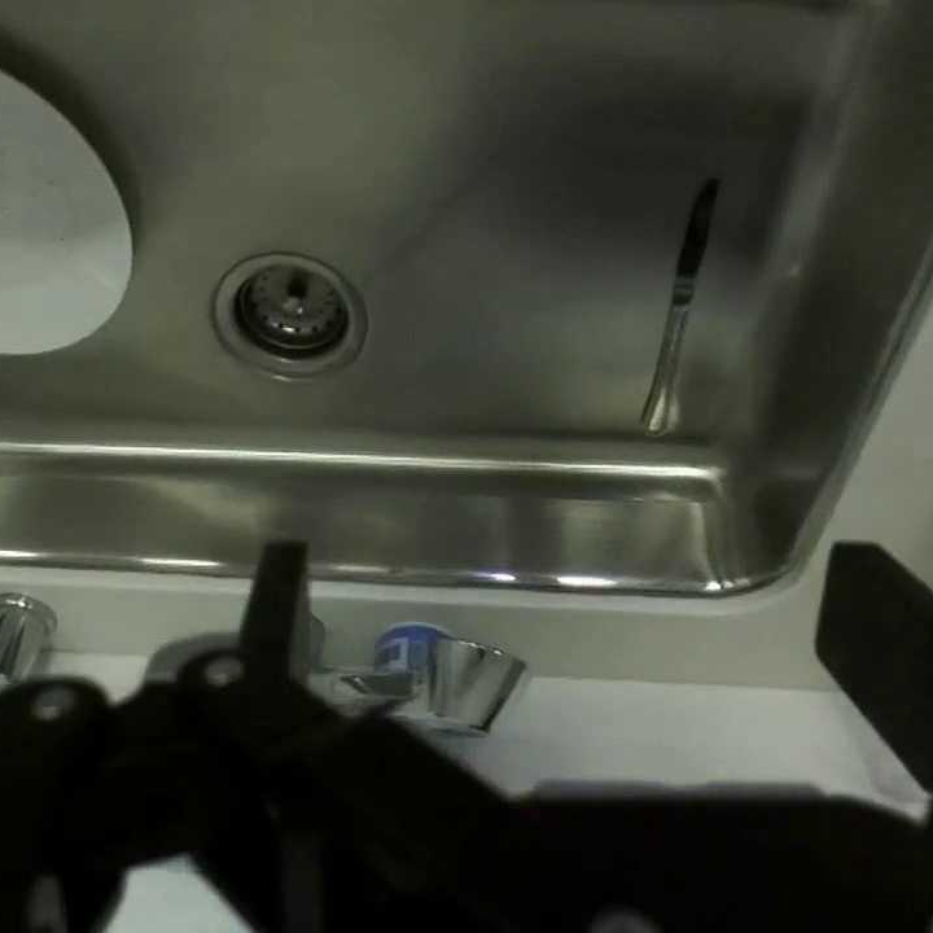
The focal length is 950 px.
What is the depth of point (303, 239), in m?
0.650
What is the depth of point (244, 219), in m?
0.642
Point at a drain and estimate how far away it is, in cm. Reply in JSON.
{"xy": [290, 325], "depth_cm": 71.2}
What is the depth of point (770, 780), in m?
0.716
